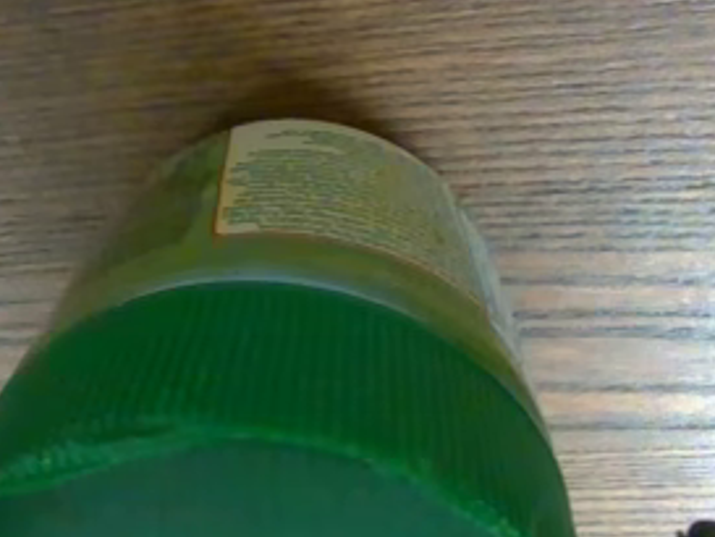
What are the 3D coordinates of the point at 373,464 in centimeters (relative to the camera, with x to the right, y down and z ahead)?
(0.1, 1.5, 6.7)

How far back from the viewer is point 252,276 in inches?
3.41

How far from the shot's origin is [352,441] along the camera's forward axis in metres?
0.067

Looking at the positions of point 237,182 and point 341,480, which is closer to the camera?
point 341,480

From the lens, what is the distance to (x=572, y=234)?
0.147 meters

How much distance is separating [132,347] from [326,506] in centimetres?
2.3

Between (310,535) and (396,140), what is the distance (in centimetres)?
8.2

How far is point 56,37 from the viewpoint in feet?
0.431

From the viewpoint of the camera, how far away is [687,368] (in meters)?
0.158

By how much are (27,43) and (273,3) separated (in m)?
0.040

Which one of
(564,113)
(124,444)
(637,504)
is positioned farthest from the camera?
(637,504)

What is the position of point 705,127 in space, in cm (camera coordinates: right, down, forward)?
(5.5, -2.2, 13.9)

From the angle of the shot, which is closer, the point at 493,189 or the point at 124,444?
the point at 124,444

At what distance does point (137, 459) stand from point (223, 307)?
0.062ft

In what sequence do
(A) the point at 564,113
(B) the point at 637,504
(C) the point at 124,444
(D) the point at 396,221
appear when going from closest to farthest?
(C) the point at 124,444 → (D) the point at 396,221 → (A) the point at 564,113 → (B) the point at 637,504

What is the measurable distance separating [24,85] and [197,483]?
0.300ft

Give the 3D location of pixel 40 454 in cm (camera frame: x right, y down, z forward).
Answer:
(-2.6, 1.5, 6.7)

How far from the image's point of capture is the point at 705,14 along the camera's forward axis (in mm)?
131

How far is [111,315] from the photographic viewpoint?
3.31 inches

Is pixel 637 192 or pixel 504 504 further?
pixel 637 192

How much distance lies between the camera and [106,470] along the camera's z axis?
2.64 inches

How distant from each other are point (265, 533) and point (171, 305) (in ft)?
0.081

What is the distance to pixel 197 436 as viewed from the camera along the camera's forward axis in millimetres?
66
